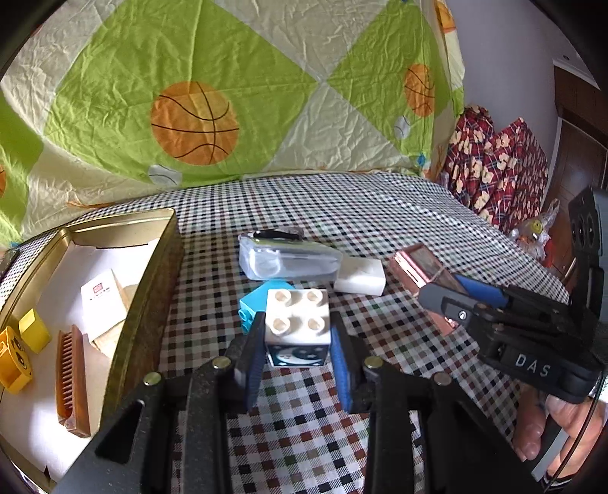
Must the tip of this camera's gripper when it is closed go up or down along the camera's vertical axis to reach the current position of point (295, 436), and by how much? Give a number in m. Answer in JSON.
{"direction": "down", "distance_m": 0.071}

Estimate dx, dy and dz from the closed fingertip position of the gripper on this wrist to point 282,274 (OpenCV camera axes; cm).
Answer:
(-1.1, -2.4, 4.1)

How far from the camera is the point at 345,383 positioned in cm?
7.2

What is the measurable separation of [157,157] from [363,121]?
1.389ft

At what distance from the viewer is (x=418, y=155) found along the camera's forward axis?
0.54 meters

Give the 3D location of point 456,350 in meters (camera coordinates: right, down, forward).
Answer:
(0.139, 0.080, 0.157)

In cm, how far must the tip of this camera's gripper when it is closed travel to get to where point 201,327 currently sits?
8.8

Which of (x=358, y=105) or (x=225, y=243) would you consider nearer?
(x=225, y=243)

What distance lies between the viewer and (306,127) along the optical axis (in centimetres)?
39.9

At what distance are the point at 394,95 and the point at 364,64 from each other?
11.4cm

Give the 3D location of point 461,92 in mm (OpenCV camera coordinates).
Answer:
(517, -529, 446)

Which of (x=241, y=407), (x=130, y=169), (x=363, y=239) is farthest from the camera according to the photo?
(x=130, y=169)

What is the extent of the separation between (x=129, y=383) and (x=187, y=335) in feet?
0.23

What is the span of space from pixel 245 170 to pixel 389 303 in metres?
0.35

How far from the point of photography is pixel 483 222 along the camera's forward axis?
0.40 meters

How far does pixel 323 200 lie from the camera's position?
38.1cm

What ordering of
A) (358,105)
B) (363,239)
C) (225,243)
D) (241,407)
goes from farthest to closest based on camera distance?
1. (358,105)
2. (363,239)
3. (225,243)
4. (241,407)

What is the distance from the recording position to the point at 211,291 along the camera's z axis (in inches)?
7.98

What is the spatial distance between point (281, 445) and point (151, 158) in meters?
0.43

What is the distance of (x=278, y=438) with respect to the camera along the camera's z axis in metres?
0.11

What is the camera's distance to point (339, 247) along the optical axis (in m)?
0.27

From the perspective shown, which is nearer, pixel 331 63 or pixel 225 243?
pixel 225 243

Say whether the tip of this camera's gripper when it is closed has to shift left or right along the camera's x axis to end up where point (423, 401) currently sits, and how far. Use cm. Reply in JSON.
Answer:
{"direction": "right", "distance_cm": 4.4}

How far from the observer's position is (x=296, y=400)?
13.0 cm

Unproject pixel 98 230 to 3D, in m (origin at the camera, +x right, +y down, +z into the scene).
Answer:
(-0.252, -0.037, 0.212)

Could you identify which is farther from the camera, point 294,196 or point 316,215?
point 294,196

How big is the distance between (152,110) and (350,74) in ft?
1.25
